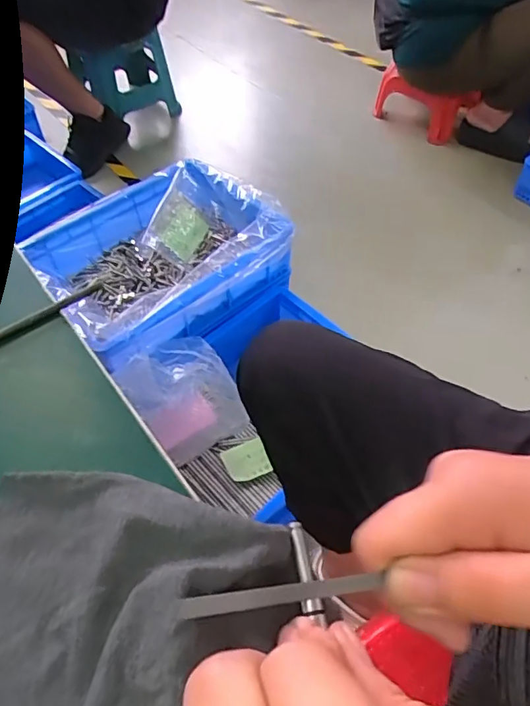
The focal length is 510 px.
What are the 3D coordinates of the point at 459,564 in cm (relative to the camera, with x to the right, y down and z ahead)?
(5.8, 6.3, 15.1)

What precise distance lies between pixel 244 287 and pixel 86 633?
744 mm

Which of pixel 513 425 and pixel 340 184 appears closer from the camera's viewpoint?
pixel 513 425

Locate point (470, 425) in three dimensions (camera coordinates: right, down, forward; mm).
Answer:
(168, 59, 415)

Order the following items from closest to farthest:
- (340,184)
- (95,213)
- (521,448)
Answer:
1. (521,448)
2. (95,213)
3. (340,184)

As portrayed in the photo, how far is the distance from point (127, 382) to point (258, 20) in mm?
1398

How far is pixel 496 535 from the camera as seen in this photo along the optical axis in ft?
0.495

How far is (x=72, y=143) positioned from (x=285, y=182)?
0.563m

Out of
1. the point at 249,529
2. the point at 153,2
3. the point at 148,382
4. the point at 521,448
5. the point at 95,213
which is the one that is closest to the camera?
the point at 249,529

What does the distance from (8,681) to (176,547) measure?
0.187ft

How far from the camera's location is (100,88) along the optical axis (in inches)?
52.24

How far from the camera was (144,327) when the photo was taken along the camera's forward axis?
75.0cm

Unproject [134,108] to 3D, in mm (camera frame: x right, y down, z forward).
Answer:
(-357, -671, 1392)

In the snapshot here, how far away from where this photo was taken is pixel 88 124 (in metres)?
1.266

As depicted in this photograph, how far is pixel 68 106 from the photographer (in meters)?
1.220

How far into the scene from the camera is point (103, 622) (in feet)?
0.492

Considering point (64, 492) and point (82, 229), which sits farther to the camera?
point (82, 229)

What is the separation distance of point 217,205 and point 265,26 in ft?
3.250

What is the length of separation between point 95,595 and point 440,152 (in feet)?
4.933

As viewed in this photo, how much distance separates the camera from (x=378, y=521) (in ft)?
0.545

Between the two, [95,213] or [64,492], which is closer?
[64,492]

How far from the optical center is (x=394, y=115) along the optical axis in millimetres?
1481

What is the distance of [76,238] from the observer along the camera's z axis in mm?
864
